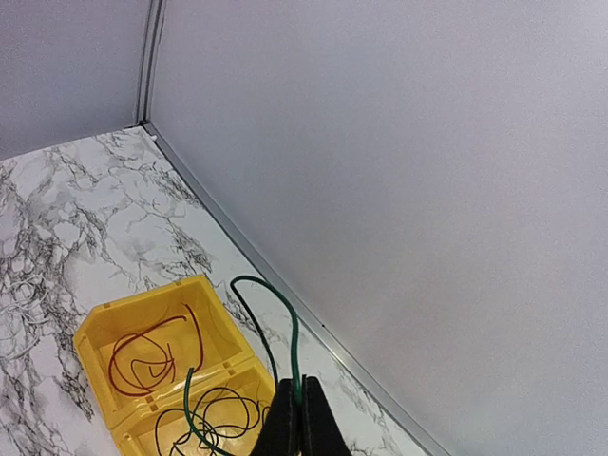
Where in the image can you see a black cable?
(223, 419)

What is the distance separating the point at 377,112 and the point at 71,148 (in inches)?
23.87

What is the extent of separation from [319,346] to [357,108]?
0.33m

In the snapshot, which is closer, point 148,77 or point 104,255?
point 104,255

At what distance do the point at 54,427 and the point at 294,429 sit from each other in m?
0.37

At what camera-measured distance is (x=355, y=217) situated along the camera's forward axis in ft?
1.28

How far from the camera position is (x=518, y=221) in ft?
0.84

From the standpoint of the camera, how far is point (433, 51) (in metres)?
0.26

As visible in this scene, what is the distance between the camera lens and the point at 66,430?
252 mm

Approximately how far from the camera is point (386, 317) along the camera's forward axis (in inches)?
15.76

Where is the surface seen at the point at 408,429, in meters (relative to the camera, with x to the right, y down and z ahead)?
(0.166, 0.303, 0.401)

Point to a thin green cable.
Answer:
[295,332]

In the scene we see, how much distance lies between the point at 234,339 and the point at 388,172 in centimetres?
24.6

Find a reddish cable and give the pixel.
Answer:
(142, 356)

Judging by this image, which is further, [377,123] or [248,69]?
[248,69]

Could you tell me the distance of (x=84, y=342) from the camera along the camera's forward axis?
0.974 ft

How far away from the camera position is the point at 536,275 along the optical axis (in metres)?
0.25

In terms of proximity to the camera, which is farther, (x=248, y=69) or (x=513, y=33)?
(x=248, y=69)

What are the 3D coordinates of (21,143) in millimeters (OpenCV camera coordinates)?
(-610, -181, 533)

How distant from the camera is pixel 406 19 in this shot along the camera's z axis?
0.27 metres
